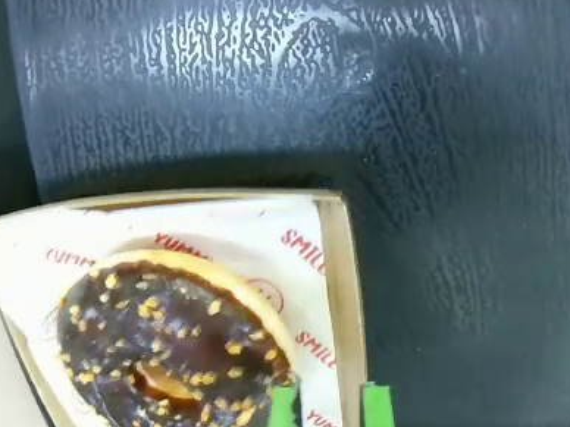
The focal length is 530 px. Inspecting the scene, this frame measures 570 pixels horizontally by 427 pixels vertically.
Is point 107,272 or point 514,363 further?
point 514,363

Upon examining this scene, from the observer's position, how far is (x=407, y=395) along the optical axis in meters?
0.21

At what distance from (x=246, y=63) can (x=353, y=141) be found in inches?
1.70

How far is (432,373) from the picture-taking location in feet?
0.67

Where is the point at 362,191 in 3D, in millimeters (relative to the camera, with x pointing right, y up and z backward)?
(26, 8, -179)

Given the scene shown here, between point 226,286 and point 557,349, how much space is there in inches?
5.51

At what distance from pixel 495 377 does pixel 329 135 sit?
12.2 centimetres

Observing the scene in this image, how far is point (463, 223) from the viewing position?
0.588 ft

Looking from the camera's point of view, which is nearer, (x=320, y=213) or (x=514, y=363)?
(x=320, y=213)

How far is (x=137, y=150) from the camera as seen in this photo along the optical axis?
0.18 m

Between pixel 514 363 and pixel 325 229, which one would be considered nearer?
pixel 325 229

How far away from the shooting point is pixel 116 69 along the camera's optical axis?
0.17m

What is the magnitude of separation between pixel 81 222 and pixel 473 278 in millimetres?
138

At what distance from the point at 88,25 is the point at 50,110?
35 mm

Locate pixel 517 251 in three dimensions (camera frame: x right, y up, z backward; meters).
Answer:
(0.084, -0.013, -0.180)

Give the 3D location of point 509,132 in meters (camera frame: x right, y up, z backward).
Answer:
(0.073, 0.028, -0.165)

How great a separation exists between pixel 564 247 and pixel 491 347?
0.05 m

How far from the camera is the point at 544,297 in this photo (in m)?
0.19

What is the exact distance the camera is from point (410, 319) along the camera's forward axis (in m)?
0.20

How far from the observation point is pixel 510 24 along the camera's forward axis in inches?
5.98

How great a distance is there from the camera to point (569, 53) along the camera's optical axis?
15.2cm
